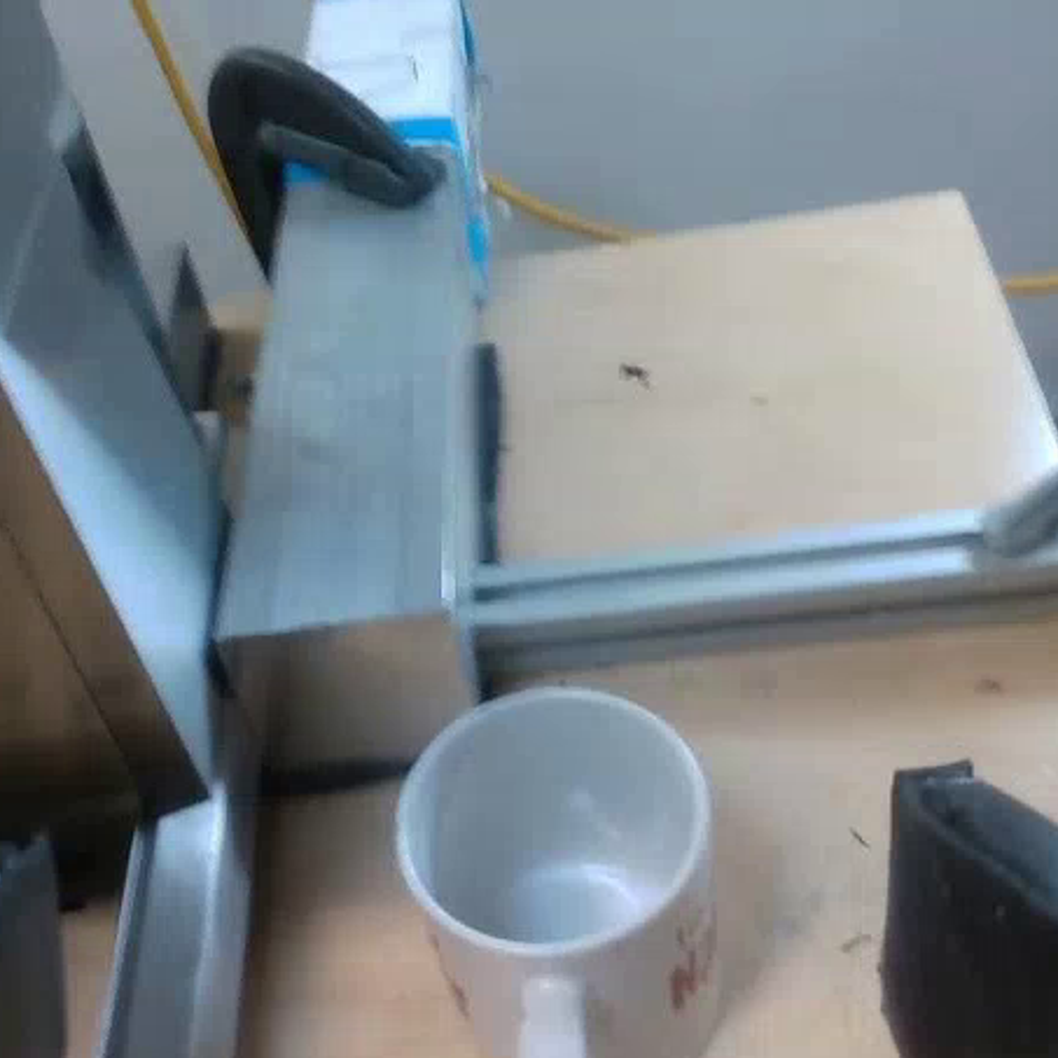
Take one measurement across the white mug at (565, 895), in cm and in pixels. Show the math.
Actual span ≈ 7.6 cm
Edge pixels: (417, 903), (713, 889)
Span in pixels = √((713 − 417)² + (903 − 889)²) = 296 px
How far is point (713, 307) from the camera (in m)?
0.646
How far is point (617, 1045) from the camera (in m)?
0.379
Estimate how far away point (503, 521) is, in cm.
57.8
